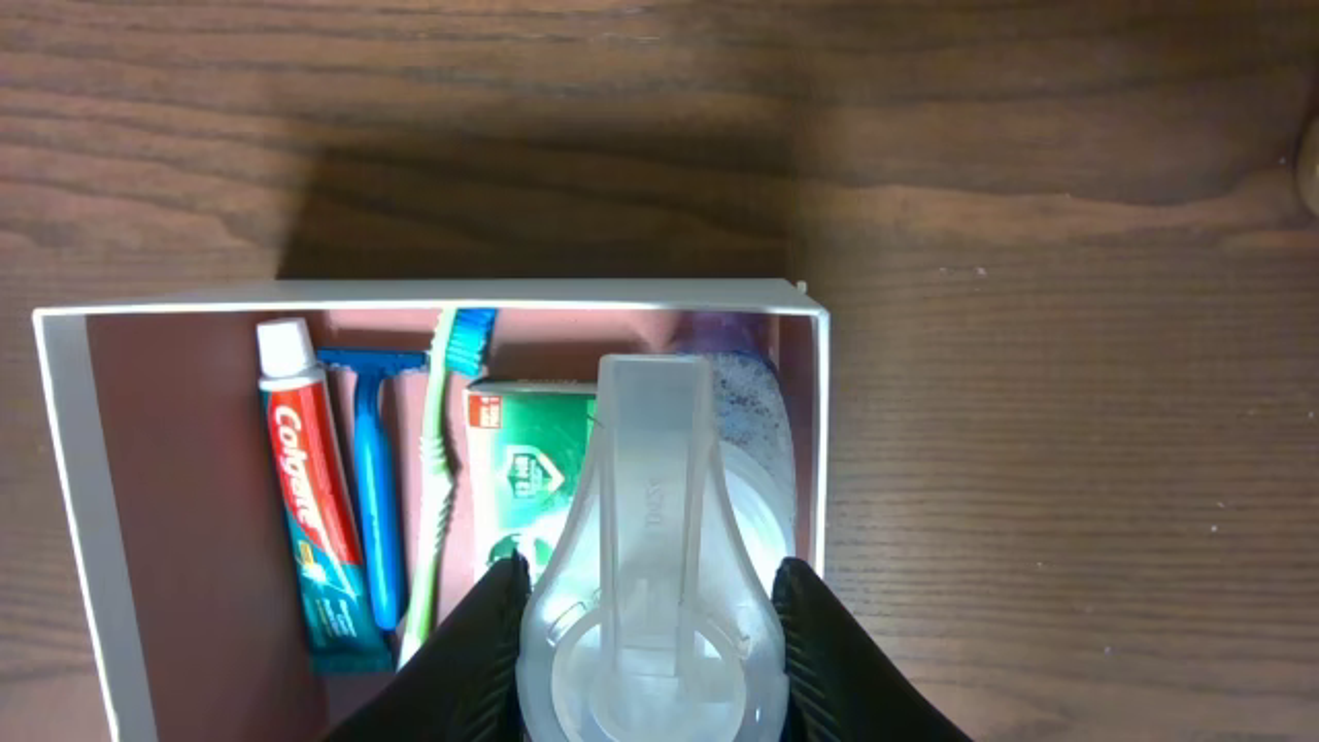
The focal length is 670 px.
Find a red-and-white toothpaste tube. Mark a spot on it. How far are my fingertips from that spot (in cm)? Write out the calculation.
Where the fingertips would meet: at (651, 613), depth ≈ 9.5 cm
Red-and-white toothpaste tube: at (351, 650), depth ≈ 26.8 cm
Ahead = object depth - fingertip depth = 26.8 - 9.5 = 17.3 cm
Right of the fingertips ≈ -12.2 cm
Down from the fingertips ≈ 7.9 cm
Total distance = √(ahead² + right² + down²) = √(17.3² + (-12.2)² + 7.9²) = 22.6 cm
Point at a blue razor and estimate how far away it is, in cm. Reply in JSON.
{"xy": [378, 363], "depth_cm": 24.1}
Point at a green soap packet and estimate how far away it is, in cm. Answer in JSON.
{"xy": [528, 415], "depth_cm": 22.1}
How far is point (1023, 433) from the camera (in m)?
0.236
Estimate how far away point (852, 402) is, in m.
0.240
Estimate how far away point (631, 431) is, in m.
0.084
